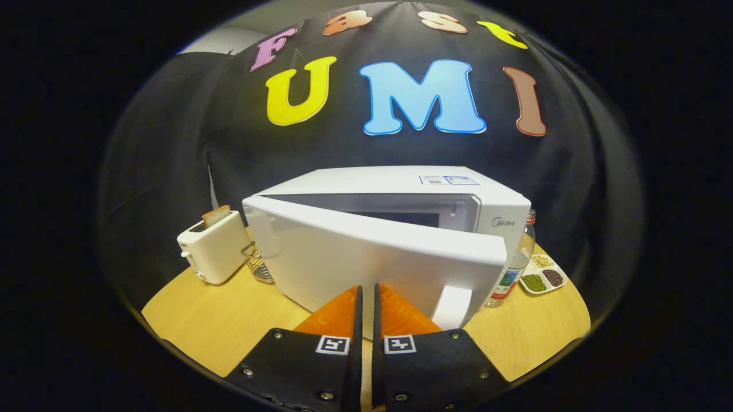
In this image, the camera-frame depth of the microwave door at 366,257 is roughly 13.4 cm.
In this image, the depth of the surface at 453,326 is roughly 8.9 cm.
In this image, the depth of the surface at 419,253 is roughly 11.0 cm.
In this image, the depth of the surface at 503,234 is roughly 17.4 cm.
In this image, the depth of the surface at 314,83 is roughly 46.1 cm.
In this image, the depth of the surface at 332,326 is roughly 8.4 cm.
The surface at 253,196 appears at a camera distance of 24.7 cm.
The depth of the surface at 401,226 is 13.2 cm.
